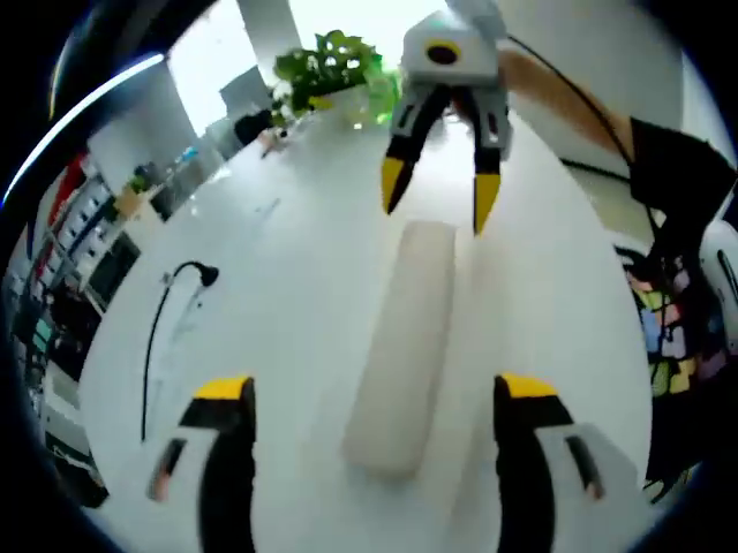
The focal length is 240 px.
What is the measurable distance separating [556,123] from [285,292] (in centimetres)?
254.3

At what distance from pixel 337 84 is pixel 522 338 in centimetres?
82.2

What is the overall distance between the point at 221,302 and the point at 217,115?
3615 mm

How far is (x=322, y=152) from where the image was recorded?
22.33 inches

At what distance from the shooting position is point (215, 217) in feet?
1.56

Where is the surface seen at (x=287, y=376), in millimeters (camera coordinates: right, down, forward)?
(-84, 98, 202)

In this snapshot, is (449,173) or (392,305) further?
(449,173)

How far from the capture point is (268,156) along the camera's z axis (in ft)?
2.29

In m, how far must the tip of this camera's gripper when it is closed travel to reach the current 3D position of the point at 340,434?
0.09

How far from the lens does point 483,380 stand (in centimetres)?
16.7

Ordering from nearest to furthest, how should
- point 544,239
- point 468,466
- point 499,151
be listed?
point 468,466, point 499,151, point 544,239

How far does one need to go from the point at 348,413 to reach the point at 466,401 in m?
0.10

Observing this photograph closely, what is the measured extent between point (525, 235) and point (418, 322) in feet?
0.62

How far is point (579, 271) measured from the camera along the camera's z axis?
0.674 feet

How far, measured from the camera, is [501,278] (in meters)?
0.23

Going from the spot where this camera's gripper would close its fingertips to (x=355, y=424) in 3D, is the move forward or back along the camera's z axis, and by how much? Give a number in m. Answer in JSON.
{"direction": "forward", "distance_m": 0.027}

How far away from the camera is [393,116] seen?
183mm

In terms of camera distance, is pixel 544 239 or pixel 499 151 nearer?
pixel 499 151

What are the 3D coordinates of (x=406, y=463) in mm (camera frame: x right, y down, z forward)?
(21, 131, 125)

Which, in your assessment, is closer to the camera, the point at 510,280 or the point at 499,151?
the point at 499,151

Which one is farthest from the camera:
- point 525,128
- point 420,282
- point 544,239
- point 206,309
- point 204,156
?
point 204,156

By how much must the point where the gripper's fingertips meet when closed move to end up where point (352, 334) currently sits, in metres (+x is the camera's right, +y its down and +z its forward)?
(-0.020, 0.008, 0.096)

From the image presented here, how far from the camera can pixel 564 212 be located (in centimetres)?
26.8

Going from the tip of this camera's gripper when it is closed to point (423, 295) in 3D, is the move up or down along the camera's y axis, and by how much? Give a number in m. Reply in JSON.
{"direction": "up", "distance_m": 0.031}

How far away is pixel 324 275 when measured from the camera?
0.28 meters

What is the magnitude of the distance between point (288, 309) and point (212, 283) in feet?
0.56

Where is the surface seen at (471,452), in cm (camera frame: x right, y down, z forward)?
(7.1, 13.4, 13.2)
